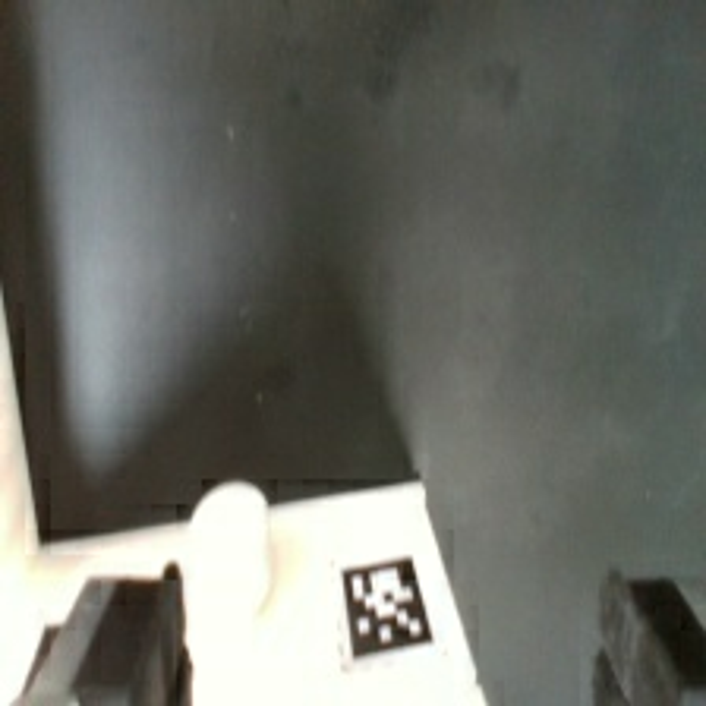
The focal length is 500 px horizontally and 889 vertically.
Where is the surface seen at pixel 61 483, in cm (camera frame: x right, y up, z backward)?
(-8.4, -2.2, -14.1)

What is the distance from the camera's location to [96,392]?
13.7 cm

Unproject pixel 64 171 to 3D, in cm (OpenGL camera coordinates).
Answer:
(-7.3, 2.5, -12.4)

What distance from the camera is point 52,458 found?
5.48 inches

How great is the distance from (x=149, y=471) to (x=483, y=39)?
11.6cm

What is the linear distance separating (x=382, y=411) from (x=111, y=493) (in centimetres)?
8.0

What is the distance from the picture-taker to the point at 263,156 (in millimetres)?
131

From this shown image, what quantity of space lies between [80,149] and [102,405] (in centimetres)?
3.9

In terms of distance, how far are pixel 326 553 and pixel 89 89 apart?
9.1cm

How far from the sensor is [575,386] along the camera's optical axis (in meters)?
0.16

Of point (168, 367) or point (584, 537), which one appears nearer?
point (168, 367)

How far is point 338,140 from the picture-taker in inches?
5.24

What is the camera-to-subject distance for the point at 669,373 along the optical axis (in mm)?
166

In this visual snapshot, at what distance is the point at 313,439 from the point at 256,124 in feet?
0.18

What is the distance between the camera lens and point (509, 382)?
0.16m

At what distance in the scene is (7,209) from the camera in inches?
4.88

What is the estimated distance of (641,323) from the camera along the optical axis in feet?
0.53

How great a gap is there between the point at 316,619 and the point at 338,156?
0.227ft

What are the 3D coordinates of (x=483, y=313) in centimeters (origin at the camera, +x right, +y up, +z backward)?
(3.8, 0.6, -15.1)

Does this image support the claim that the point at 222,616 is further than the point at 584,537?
No

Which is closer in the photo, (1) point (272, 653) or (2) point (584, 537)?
(1) point (272, 653)
